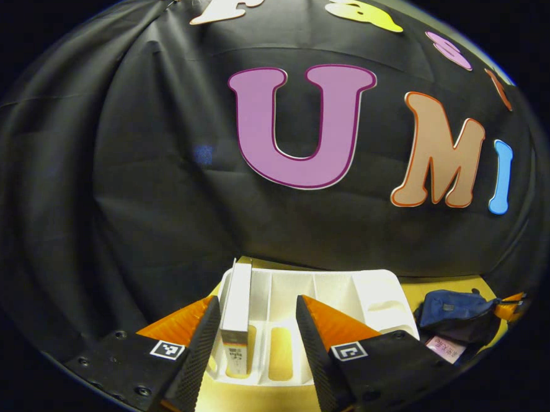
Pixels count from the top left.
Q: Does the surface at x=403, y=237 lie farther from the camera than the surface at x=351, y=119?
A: yes
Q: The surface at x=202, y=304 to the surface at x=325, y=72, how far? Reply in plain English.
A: In the real scene, the surface at x=202, y=304 and the surface at x=325, y=72 are separated by 44.0 centimetres, point to point.
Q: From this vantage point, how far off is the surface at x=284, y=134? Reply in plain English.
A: The surface at x=284, y=134 appears at a camera distance of 40.1 centimetres.
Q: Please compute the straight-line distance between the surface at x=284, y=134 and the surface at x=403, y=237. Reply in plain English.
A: Between the surface at x=284, y=134 and the surface at x=403, y=237, the distance is 42.9 centimetres.
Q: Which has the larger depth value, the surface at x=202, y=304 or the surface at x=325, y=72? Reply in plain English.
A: Between the surface at x=202, y=304 and the surface at x=325, y=72, the one lying at greater depth is the surface at x=325, y=72.
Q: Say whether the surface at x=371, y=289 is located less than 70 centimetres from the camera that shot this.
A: yes
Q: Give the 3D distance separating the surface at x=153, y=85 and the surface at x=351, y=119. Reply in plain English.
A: Measured point to point, the surface at x=153, y=85 and the surface at x=351, y=119 are 47.7 centimetres apart.
